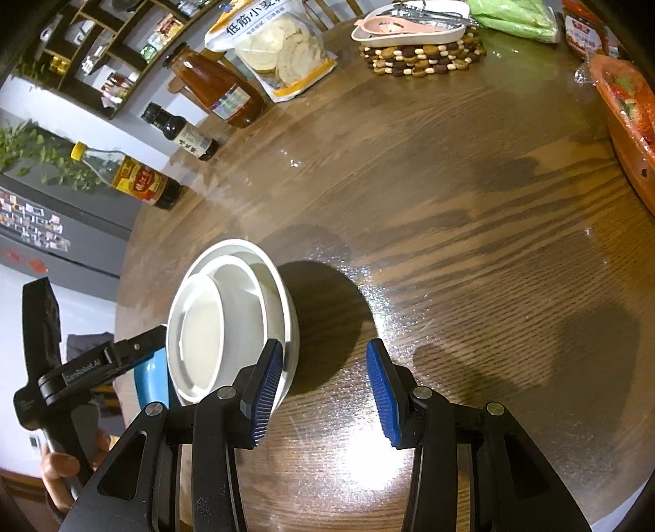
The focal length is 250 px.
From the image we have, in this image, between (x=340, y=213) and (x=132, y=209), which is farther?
(x=132, y=209)

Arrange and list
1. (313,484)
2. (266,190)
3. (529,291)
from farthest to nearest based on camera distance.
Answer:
(266,190), (313,484), (529,291)

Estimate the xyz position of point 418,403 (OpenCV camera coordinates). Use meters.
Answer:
(0.031, 0.041, 0.073)

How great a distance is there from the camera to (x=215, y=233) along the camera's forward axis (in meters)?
0.293

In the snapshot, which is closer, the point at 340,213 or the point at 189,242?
the point at 340,213

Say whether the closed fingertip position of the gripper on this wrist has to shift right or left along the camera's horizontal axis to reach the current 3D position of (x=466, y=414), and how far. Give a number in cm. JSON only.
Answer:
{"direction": "right", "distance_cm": 4.7}

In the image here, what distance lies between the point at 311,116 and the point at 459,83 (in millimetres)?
180

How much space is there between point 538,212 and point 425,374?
133 millimetres

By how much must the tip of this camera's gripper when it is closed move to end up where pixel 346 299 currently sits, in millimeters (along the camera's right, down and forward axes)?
(14, -22, 51)

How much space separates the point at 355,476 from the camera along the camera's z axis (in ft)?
0.458

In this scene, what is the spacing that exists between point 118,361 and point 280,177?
234mm

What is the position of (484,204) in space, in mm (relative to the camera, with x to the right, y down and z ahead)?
(109, -52, 143)

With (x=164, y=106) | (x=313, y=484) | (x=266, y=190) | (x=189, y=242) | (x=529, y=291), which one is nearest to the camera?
(x=529, y=291)

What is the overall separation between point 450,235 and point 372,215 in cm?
6.2

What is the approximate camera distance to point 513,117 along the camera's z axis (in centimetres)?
13.7

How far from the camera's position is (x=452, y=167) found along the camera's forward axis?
0.161 meters

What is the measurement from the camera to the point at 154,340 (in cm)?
17.3

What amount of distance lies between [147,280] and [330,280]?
39.9cm

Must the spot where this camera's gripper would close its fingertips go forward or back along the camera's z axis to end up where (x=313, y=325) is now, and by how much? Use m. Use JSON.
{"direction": "forward", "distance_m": 0.059}

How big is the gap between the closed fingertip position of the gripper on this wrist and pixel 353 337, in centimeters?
4.5

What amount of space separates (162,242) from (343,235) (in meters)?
0.379

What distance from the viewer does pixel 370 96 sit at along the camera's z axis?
22.4cm

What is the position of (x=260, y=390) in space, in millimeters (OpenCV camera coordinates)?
(-23, 40, 82)

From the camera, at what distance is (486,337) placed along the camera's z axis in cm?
12.6

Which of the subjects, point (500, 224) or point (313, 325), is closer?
point (500, 224)

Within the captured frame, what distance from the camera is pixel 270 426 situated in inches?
7.27

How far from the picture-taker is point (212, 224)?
0.305 meters
